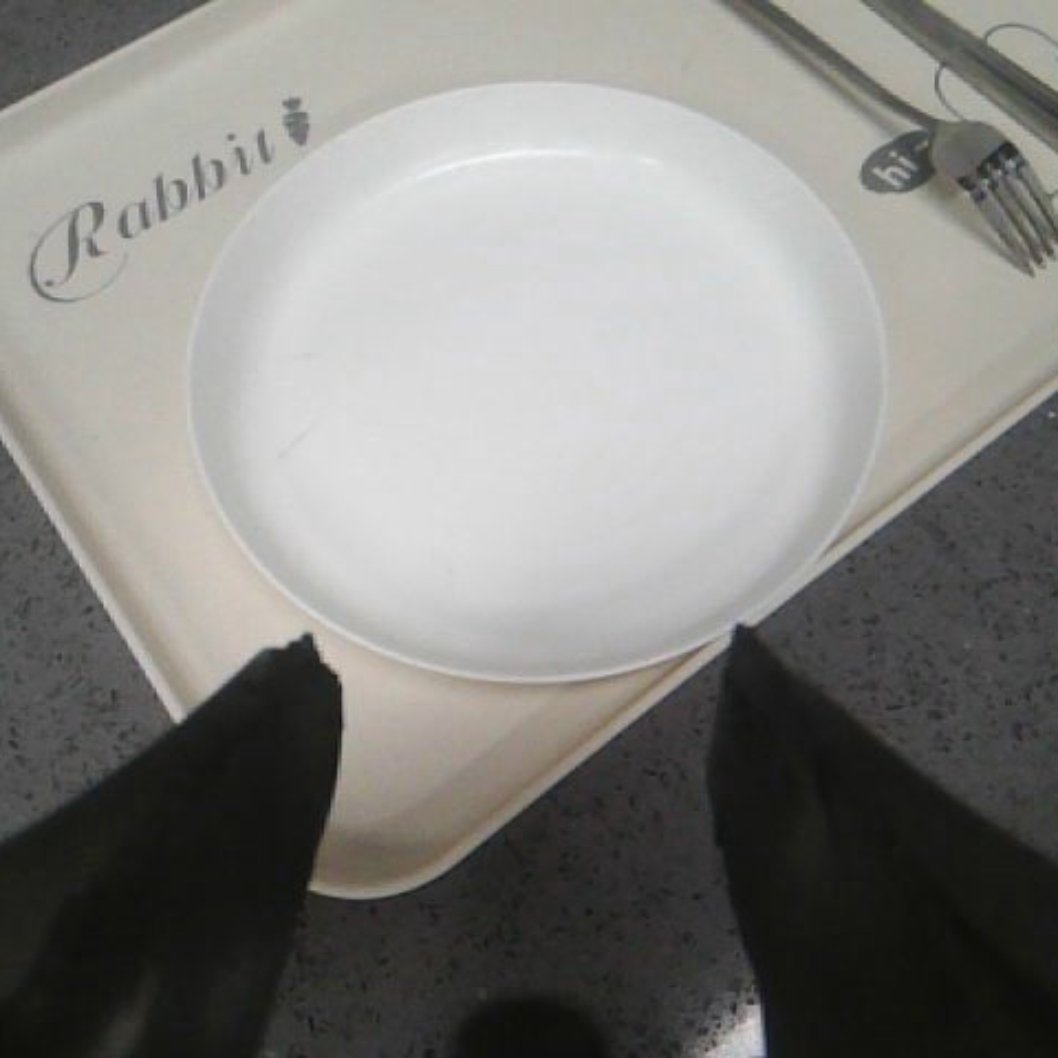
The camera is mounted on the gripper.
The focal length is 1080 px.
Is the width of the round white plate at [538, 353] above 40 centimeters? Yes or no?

No.

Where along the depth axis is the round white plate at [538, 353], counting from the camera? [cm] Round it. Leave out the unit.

31

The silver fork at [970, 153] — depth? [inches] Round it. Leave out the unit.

13

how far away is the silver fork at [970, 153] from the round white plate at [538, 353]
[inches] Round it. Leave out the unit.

6

